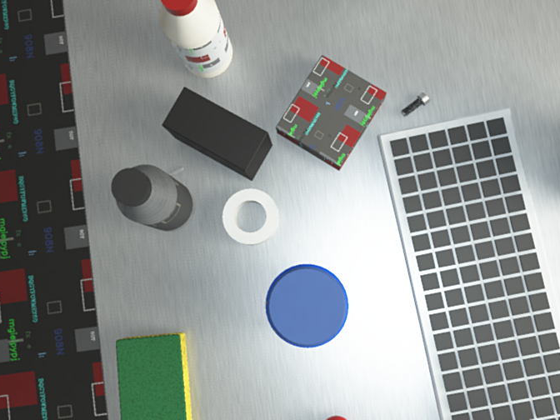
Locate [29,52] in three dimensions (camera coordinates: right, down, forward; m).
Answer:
(-0.534, -0.337, 1.427)

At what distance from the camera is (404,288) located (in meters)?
0.660

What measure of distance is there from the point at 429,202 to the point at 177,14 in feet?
0.958

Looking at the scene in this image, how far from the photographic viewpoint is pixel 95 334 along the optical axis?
135.5cm

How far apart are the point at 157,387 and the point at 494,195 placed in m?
0.369

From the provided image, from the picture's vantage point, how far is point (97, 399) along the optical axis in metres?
1.342

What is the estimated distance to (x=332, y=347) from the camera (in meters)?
0.658

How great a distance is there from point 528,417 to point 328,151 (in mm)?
309

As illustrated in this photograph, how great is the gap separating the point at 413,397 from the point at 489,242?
16.5 cm

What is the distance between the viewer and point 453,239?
64.5 cm

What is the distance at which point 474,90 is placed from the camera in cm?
67.6

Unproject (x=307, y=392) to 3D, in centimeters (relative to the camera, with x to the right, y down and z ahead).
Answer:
(2.7, 17.7, 65.5)

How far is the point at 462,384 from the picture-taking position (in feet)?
2.078

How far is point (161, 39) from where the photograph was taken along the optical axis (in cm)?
70.1

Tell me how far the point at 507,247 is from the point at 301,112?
0.235 metres

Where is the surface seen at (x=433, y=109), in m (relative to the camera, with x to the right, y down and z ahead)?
(0.154, -0.101, 0.676)

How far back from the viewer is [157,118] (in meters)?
0.693
